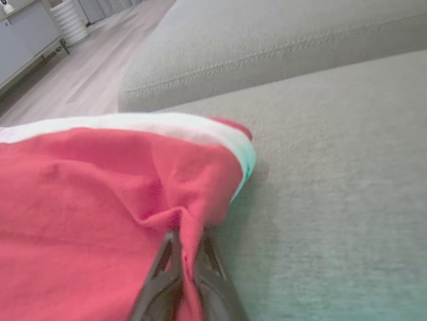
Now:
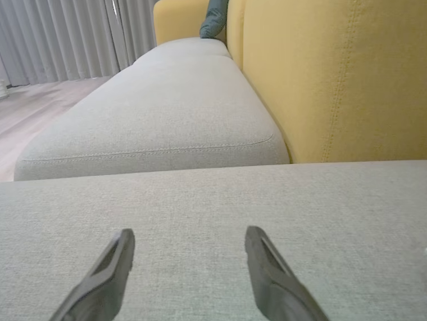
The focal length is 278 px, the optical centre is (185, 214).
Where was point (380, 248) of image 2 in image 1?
out of view
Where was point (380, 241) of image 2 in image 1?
out of view
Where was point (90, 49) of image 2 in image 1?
out of view
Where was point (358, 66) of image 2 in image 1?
out of view
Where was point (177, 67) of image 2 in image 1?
out of view
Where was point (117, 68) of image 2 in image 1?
out of view
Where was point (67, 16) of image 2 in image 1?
out of view
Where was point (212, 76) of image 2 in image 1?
out of view
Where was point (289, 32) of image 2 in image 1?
out of view
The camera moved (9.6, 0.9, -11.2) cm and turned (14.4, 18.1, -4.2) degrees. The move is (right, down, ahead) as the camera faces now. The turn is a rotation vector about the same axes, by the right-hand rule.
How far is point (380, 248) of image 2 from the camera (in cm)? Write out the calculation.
Same point in image 1: out of view, so can't triangulate
Estimated depth ≈ 19.3 cm
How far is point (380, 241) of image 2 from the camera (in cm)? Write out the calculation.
Same point in image 1: out of view, so can't triangulate
Estimated depth ≈ 19.8 cm
